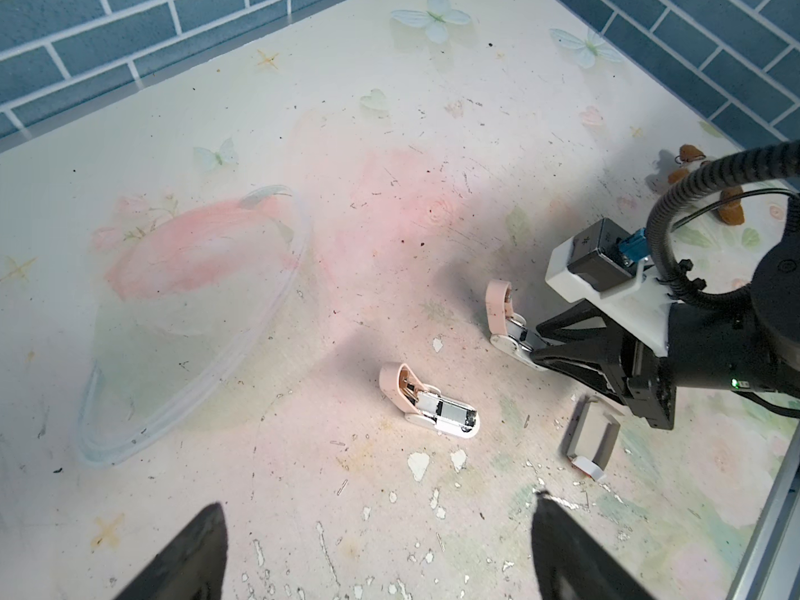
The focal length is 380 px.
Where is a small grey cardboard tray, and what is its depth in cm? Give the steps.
Location: (589, 432)
Edges: (573, 432), (615, 444)
Size in the image = sqrt((615 - 573)**2 + (444 - 432)**2) = 44 px
Actual size ~ 3.9 cm
Depth = focal length * actual size / size in the image = 380 * 3.9 / 44 = 33.7 cm
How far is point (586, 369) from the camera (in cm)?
30.5
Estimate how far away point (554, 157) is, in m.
0.473
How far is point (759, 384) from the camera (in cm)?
21.4
